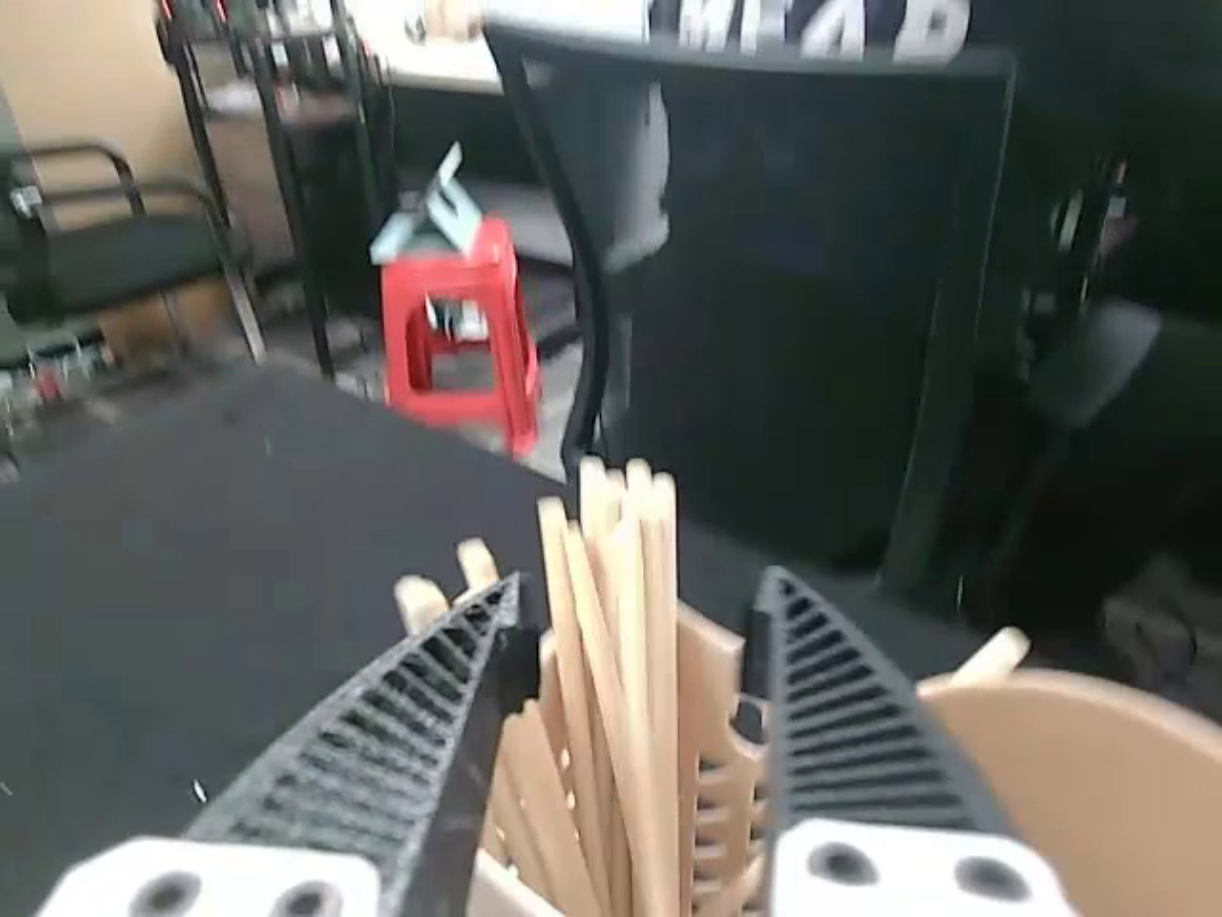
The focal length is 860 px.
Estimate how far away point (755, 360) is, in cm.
69.5
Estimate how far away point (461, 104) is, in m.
1.74
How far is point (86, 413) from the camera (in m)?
1.76
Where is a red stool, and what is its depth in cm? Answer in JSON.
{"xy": [482, 276], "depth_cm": 140.3}
